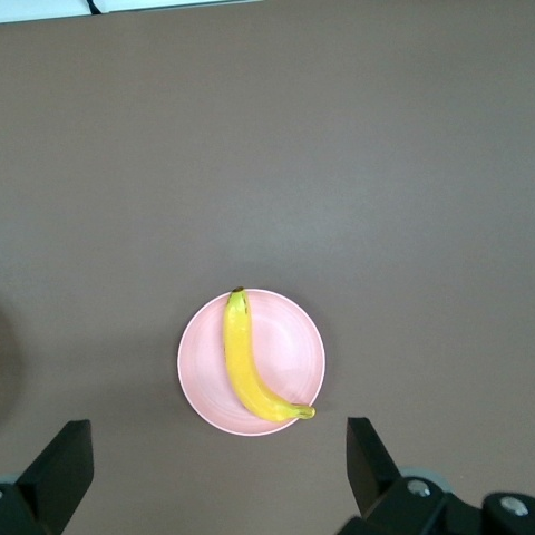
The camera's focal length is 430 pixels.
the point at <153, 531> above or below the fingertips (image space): below
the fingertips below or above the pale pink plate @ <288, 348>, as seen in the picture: below
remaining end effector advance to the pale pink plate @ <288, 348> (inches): 16.7
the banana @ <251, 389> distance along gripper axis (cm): 39.2
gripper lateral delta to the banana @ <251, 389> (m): right 0.019
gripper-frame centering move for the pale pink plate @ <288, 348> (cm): right 7.0 / down 9.9
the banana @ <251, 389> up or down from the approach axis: down
